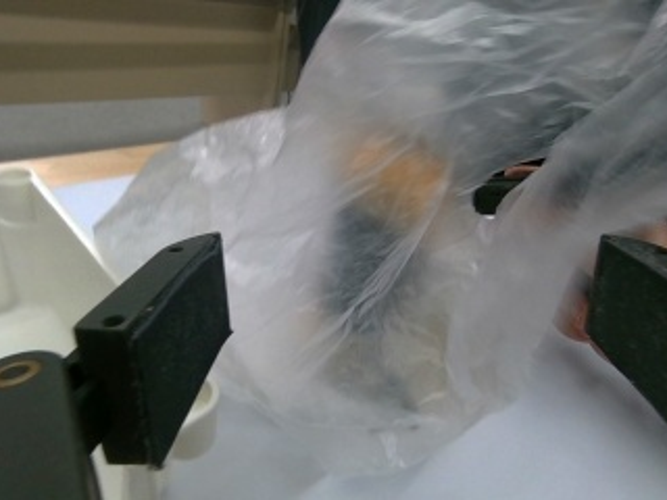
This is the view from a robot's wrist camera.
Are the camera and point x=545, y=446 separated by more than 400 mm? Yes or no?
no
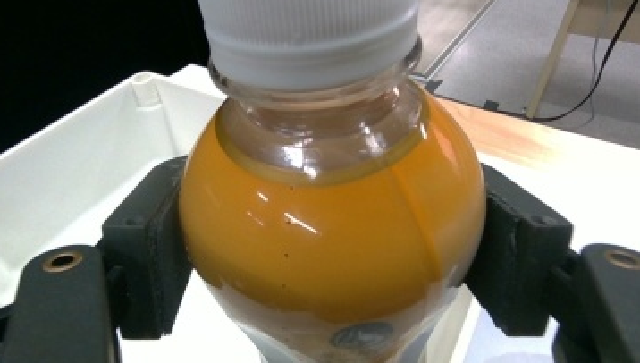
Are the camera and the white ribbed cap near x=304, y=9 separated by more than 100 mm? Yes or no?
no
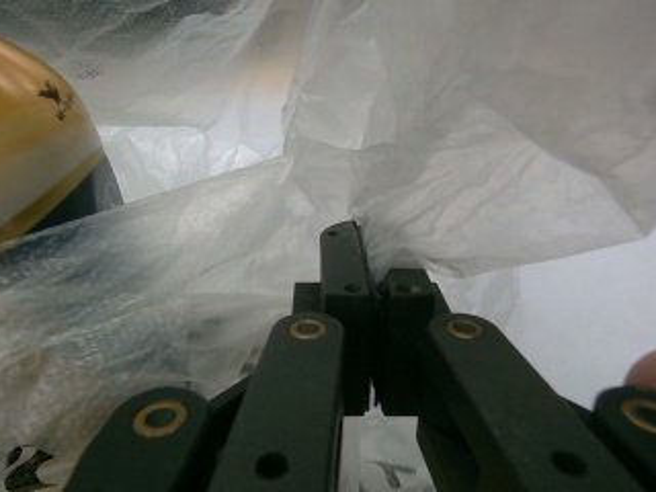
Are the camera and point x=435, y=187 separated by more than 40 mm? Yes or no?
yes
